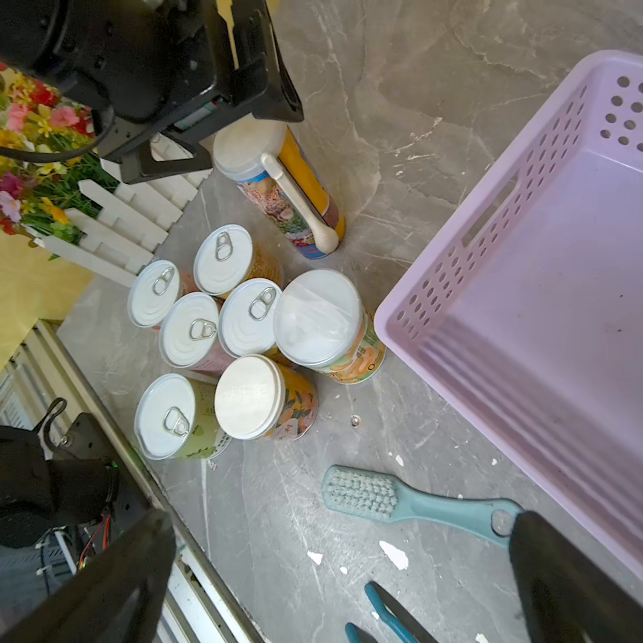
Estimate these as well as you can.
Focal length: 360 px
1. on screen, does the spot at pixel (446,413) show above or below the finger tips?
above
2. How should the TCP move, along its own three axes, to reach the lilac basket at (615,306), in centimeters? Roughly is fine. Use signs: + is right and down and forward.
(22, 3, 20)
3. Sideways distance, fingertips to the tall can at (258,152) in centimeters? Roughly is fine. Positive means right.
-6
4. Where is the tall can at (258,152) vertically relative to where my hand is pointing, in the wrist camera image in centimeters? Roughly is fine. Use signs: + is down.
-7
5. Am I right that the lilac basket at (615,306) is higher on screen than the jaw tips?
yes
